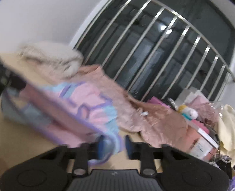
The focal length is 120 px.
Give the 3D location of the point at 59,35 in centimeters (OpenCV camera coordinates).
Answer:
(-43.2, -46.9, 74.3)

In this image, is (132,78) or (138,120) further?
(132,78)

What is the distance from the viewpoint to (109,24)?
0.818 meters

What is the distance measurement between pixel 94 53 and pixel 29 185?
0.965 metres

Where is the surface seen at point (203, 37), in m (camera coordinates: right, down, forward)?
(0.780, -0.565, 0.783)

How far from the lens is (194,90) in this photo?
0.741 meters

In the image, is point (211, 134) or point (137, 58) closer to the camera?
point (211, 134)

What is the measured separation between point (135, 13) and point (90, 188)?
111.1cm

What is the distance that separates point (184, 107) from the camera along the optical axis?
53.3 centimetres

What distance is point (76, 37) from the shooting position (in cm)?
94.0

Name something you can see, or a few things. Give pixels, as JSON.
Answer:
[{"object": "garment", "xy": [77, 109]}]

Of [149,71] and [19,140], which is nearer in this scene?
[19,140]

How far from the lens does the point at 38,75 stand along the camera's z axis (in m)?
0.363

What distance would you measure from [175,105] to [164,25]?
693 millimetres

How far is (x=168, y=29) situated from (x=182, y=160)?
3.527 feet

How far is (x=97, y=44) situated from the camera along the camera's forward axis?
0.876 metres

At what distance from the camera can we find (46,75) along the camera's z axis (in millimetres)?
394

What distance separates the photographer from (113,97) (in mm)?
664
